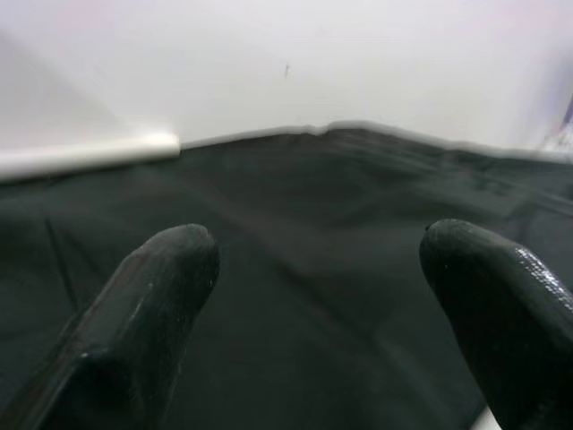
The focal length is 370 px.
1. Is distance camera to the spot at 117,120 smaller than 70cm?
Yes
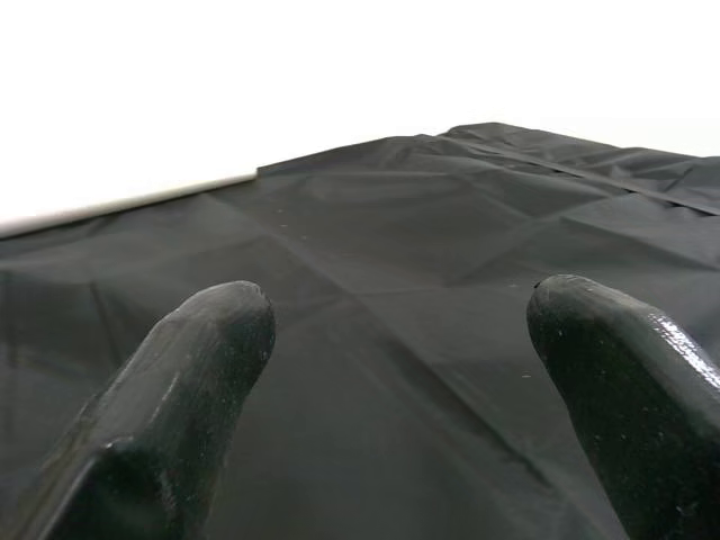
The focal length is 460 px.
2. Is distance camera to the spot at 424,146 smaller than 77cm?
Yes
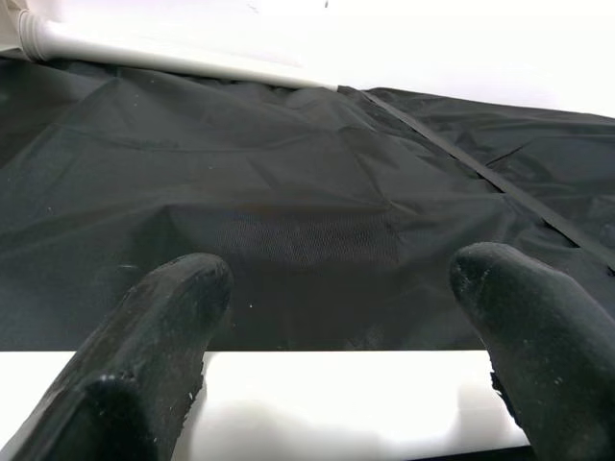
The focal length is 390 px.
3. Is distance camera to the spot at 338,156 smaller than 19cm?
No
